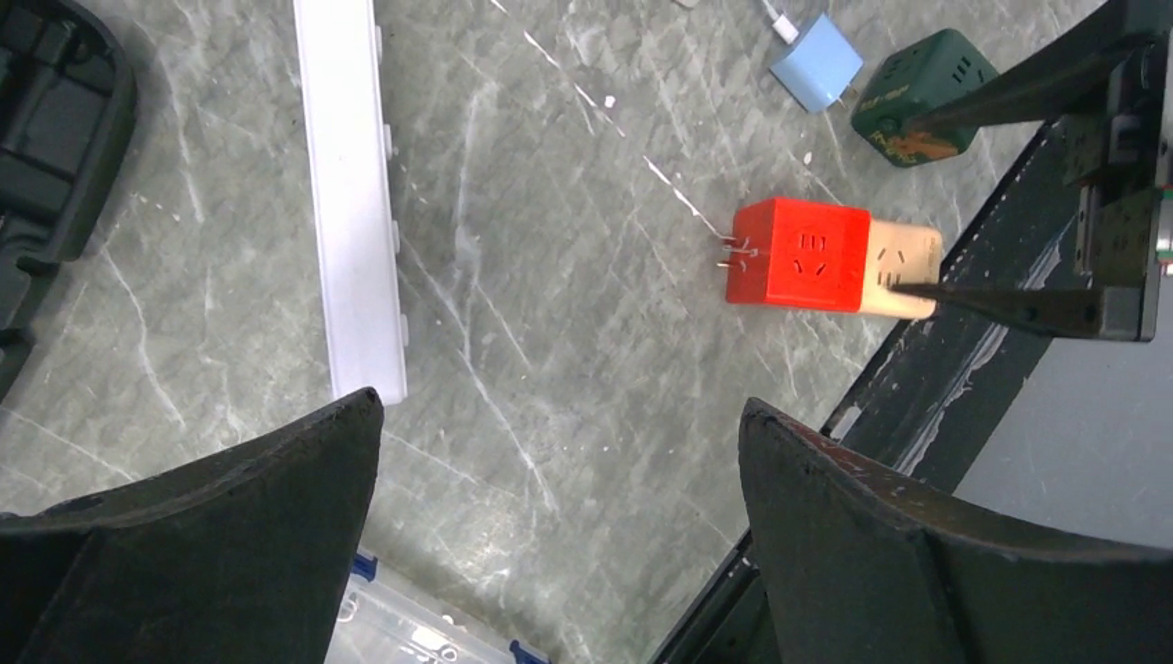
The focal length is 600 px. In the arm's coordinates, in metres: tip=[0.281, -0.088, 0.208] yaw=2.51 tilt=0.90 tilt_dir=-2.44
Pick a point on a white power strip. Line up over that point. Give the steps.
White power strip: pixel (339, 40)
Spot straight below the gripper: (476, 358)
Error right in the picture ≈ -0.064 m
Error up in the picture ≈ 0.134 m
Picture right, in the arm's axes = (cos(yaw), sin(yaw)) = (cos(2.51), sin(2.51)) = (-0.807, 0.590)
Picture up, in the arm's axes = (-sin(yaw), cos(yaw)) = (-0.590, -0.807)
Move = error right · picture right + error up · picture up = -0.064 · (-0.807, 0.590) + 0.134 · (-0.590, -0.807) = (-0.027, -0.146) m
New position = tip + move = (0.281, -0.088) + (-0.027, -0.146) = (0.254, -0.234) m
Length of the move = √((-0.027)² + (-0.146)²) = 0.148 m
Lined up before the move (within 0.02 m)? 0.148 ≥ 0.02, so no
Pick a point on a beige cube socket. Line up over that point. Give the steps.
Beige cube socket: pixel (902, 242)
Spot straight below the gripper: (476, 358)
Error right in the picture ≈ 0.242 m
Error up in the picture ≈ 0.071 m
Picture right, in the arm's axes = (cos(yaw), sin(yaw)) = (cos(2.51), sin(2.51)) = (-0.807, 0.590)
Picture up, in the arm's axes = (-sin(yaw), cos(yaw)) = (-0.590, -0.807)
Move = error right · picture right + error up · picture up = 0.242 · (-0.807, 0.590) + 0.071 · (-0.590, -0.807) = (-0.237, 0.085) m
New position = tip + move = (0.281, -0.088) + (-0.237, 0.085) = (0.044, -0.003) m
Length of the move = √((-0.237)² + 0.085²) = 0.252 m
Lined up before the move (within 0.02 m)? 0.252 ≥ 0.02, so no
